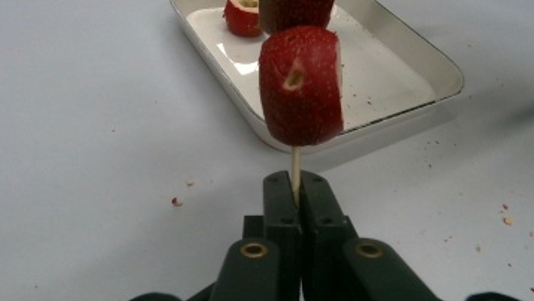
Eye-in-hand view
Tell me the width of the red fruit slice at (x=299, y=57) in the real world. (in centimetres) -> The red fruit slice at (x=299, y=57): about 1.9 cm.
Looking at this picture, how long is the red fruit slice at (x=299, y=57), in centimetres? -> Approximately 2.8 cm.
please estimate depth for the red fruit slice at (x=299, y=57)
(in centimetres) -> It's about 7.6 cm away.
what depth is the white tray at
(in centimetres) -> The white tray sits about 21.5 cm away.
